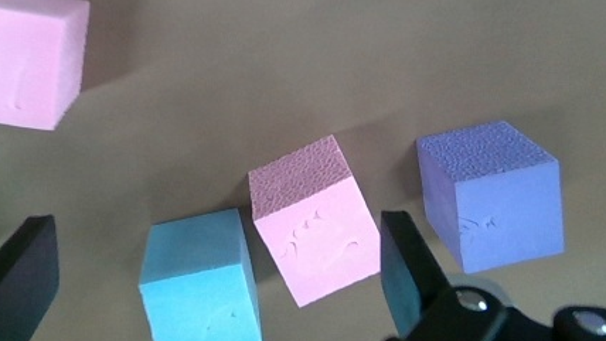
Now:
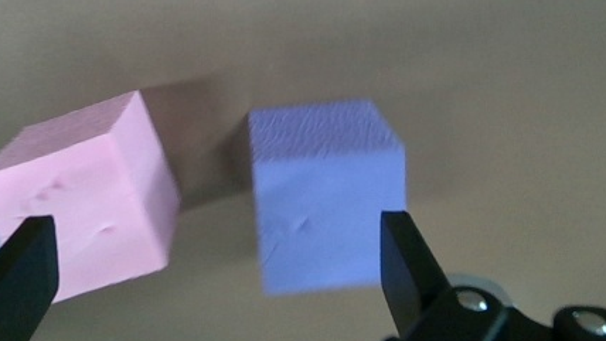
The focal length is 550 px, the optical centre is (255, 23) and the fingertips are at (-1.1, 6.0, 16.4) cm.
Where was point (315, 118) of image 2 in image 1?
[473, 140]
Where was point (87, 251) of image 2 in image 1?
[338, 260]
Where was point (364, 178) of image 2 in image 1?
[530, 185]
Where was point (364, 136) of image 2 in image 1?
[522, 153]
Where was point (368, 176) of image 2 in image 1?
[533, 183]
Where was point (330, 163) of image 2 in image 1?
[505, 177]
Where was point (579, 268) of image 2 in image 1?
out of view
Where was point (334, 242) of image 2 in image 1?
[513, 232]
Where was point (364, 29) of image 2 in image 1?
[495, 67]
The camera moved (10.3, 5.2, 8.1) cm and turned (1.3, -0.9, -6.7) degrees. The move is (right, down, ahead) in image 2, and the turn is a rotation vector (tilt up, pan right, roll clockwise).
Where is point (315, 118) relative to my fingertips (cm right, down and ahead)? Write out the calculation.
Match in image 1: (473, 140)
Lens distortion: small
Corrected for the turn = (473, 140) rotated by (-1.3, 0.9, 6.7) degrees = (468, 179)
Shift in x = 468 − 315 = 153 px
Pixels from centre = 468 − 255 = 213 px
Depth = (focal length × move right − pixels from centre × move ahead) ÷ shift = (550 × 10.3 − 213 × 8.1) ÷ 153 = (5665 − 1725.3) ÷ 153 = 3939.7 ÷ 153 = 25.7 cm
Right of the camera = (x − centre x) × depth ÷ focal length = (315 − 255) × 25.7 ÷ 550 = 2.8 cm
Down from the camera = (y − centre y) × depth ÷ focal length = (118 − 23) × 25.7 ÷ 550 = 4.4 cm
From the fingertips = (right, down, depth) − fingertips = (2.8, 4.4, 25.7) − (-1.1, 6.0, 16.4) = (3.9, -1.6, 9.3) cm
Between the fingers? no
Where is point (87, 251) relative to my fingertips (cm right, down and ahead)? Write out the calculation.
Match in image 1: (338, 260)
Lens distortion: small
Corrected for the turn = (338, 260) rotated by (-1.3, 0.9, 6.7) degrees = (318, 284)
Shift in x = 318 − 87 = 231 px
Pixels from centre = 318 − 255 = 63 px
Depth = (focal length × move right − pixels from centre × move ahead) ÷ shift = (550 × 10.3 − 63 × 8.1) ÷ 231 = (5665 − 510.3) ÷ 231 = 5154.7 ÷ 231 = 22.3 cm
Right of the camera = (x − centre x) × depth ÷ focal length = (87 − 255) × 22.3 ÷ 550 = -6.8 cm
Down from the camera = (y − centre y) × depth ÷ focal length = (251 − 23) × 22.3 ÷ 550 = 9.2 cm
From the fingertips = (right, down, depth) − fingertips = (-6.8, 9.2, 22.3) − (-1.1, 6.0, 16.4) = (-5.7, 3.2, 5.9) cm
Between the fingers? no
